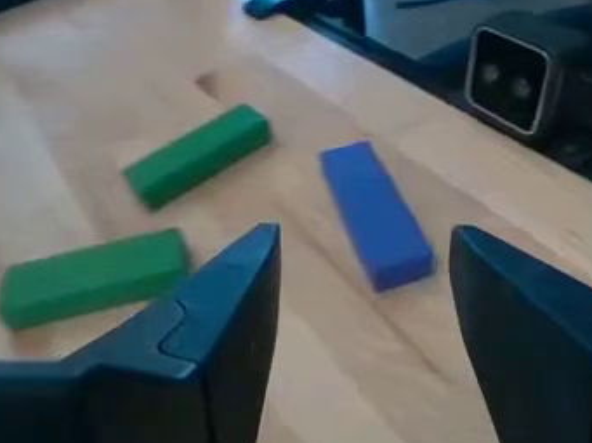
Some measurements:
Input: Someone faces the lens and wants the green bar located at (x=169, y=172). Starting from the blue block located at (x=382, y=226), which way should they reach, their right or left?
Output: right
Input: Dragging a cursor across the photo from the left edge to the right edge, which would it pass first, the blue block located at (x=382, y=226) or the green bar?
Output: the green bar
